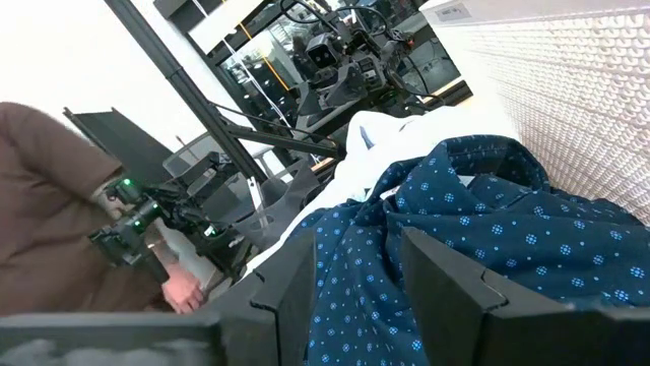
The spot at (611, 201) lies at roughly 21 centimetres from the camera.
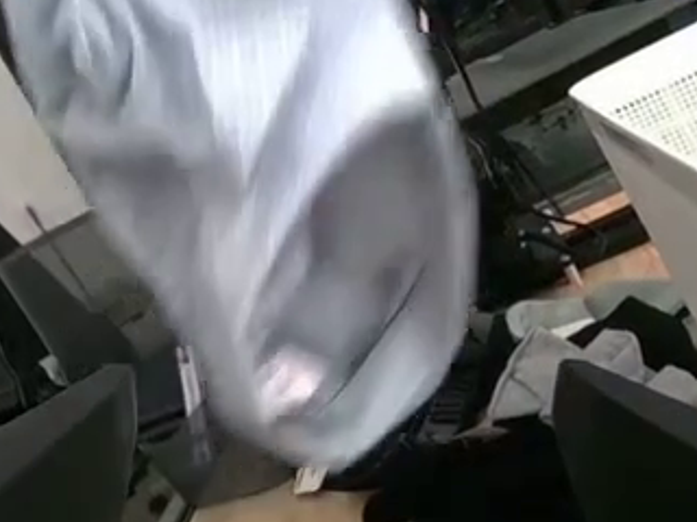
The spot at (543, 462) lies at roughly 46 centimetres from the camera.
